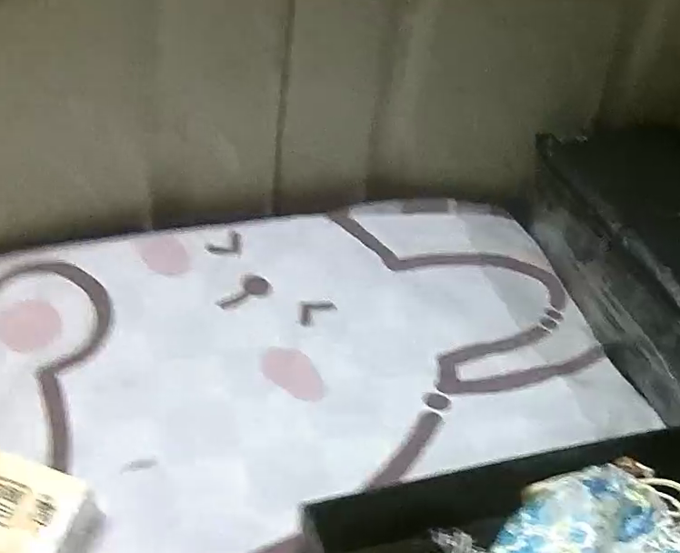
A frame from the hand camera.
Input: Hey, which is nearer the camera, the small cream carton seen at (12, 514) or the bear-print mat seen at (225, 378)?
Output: The small cream carton
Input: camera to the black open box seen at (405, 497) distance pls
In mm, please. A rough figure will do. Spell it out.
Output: Two hundred fifty-nine millimetres
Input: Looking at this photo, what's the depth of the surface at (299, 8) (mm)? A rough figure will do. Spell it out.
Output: Four hundred twenty-nine millimetres
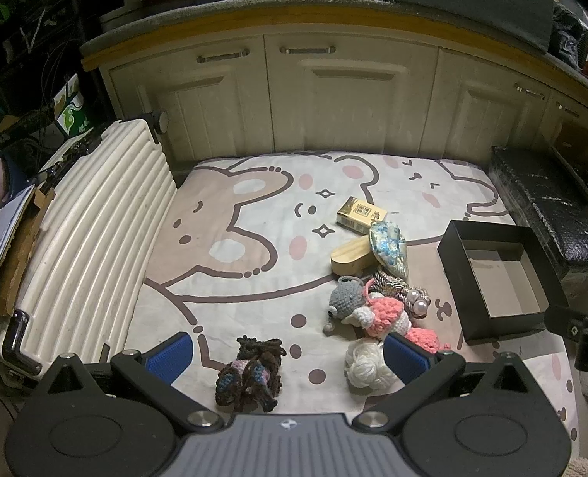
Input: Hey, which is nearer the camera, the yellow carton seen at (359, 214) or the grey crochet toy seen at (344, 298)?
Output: The grey crochet toy
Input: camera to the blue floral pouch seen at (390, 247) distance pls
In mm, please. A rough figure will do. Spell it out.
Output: Three hundred eighty-three millimetres
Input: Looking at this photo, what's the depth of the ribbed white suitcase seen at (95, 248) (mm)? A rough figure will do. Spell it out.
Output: Three hundred forty-four millimetres
